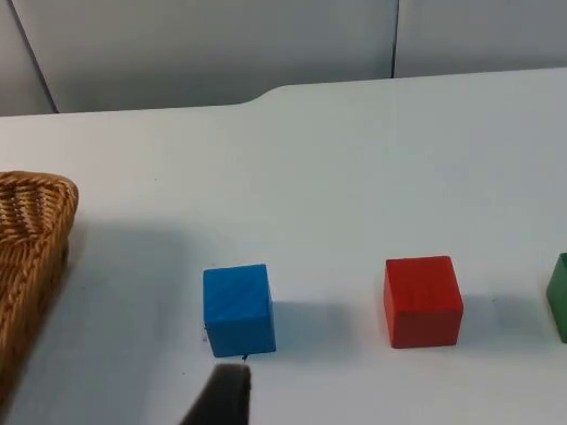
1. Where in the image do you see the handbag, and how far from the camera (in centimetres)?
Not in this picture
